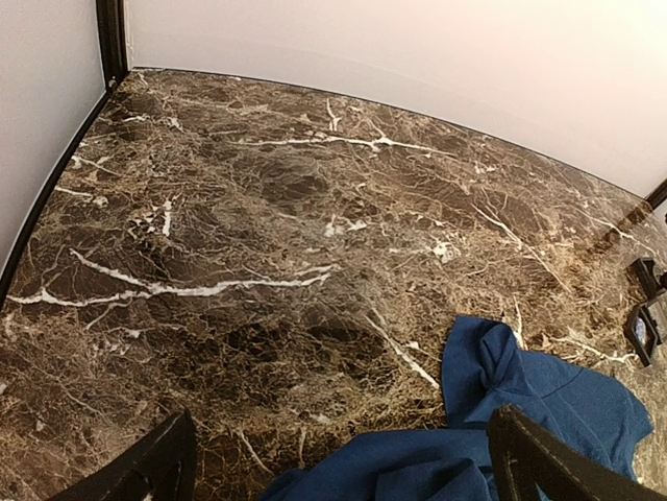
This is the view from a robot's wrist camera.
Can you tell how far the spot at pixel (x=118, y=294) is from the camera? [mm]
245 millimeters
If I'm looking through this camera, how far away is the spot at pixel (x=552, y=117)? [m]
0.507 meters
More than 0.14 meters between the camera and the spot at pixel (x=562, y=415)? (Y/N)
Y
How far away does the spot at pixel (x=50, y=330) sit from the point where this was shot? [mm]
213 millimeters
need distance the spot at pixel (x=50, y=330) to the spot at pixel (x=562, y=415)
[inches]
17.0 inches
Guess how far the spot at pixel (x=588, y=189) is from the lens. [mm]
534 millimeters
